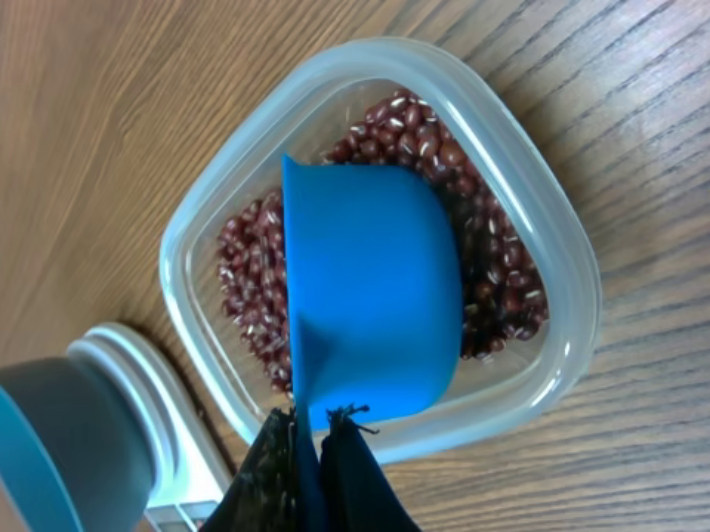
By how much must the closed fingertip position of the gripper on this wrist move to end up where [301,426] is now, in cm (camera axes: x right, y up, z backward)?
(-0.3, 0.7, 1.4)

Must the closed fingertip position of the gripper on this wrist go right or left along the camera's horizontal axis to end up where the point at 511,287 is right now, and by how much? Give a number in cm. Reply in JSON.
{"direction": "right", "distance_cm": 5.2}

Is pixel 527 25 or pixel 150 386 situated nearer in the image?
pixel 527 25

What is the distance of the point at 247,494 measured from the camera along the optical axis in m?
0.061

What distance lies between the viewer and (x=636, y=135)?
0.510 feet

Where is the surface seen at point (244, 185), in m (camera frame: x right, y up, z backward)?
(-0.040, 0.029, -0.170)

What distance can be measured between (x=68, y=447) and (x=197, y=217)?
20.7cm

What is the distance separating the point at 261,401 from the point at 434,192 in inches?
4.74

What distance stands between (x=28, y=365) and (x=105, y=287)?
8.9 centimetres

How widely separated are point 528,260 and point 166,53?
0.772 feet

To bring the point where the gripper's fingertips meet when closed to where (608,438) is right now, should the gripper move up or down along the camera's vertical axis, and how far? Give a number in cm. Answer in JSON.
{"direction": "down", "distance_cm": 3.2}

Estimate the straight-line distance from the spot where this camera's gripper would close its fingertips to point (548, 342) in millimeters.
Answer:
59

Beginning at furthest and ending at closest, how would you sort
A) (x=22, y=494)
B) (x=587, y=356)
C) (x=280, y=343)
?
(x=22, y=494), (x=280, y=343), (x=587, y=356)

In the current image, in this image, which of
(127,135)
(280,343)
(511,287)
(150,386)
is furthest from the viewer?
(150,386)

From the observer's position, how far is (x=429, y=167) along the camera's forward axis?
14.9cm

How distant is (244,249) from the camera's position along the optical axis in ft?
0.644

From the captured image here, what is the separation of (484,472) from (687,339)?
108 millimetres

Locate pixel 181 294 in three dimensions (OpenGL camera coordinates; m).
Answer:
(-0.075, -0.012, -0.201)

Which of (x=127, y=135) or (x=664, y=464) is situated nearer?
(x=664, y=464)

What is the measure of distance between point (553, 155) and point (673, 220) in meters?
0.042

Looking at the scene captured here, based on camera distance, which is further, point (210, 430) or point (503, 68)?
point (210, 430)

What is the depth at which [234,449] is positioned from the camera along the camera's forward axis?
1.147 feet

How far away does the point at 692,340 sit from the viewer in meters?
0.164

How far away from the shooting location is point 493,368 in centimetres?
15.8

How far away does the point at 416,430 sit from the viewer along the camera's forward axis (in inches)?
6.01

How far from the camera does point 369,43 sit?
12.1cm

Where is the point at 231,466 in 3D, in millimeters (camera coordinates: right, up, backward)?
(-95, -153, -360)
